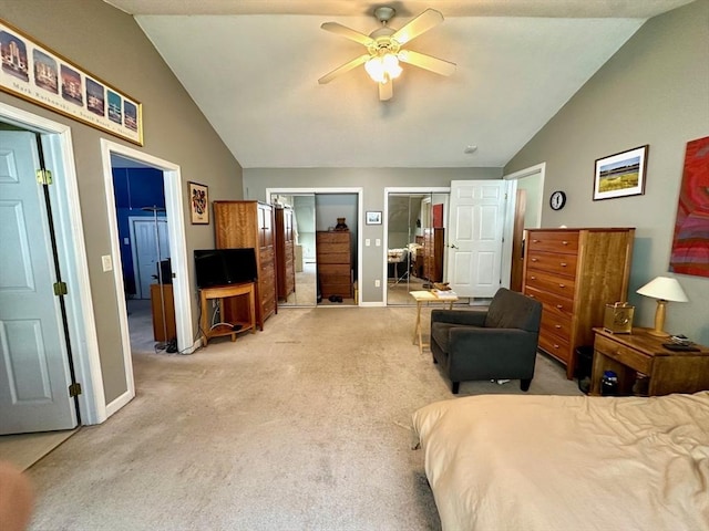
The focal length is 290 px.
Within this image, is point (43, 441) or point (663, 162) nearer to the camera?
point (43, 441)

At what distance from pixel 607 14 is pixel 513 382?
3.27 meters

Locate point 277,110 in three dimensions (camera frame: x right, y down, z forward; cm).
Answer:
(-99, -199, 371)

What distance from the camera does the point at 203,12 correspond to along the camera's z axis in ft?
7.91

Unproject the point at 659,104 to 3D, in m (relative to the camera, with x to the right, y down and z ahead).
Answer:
(2.58, -1.36, 2.45)

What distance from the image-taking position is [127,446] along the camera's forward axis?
1.93 m

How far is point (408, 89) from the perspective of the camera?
11.1 feet

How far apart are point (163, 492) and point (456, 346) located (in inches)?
85.1

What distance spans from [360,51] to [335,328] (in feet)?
10.9

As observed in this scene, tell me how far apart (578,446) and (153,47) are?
4289 millimetres

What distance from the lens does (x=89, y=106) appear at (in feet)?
6.90

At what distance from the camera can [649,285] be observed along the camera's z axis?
7.25 feet

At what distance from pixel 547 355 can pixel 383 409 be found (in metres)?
2.22

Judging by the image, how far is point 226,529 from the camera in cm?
139

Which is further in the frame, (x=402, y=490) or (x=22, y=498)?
(x=402, y=490)

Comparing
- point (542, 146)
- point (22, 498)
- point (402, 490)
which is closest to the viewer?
point (22, 498)

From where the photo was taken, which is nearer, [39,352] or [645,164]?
[39,352]

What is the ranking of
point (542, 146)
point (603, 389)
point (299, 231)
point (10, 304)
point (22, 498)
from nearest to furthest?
1. point (22, 498)
2. point (10, 304)
3. point (603, 389)
4. point (542, 146)
5. point (299, 231)

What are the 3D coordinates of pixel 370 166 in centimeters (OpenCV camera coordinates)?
(28, -171, 500)

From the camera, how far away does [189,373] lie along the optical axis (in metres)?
2.90

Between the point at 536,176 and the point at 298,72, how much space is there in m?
4.32

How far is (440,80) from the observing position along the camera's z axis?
3244 mm

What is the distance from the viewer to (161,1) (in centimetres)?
224
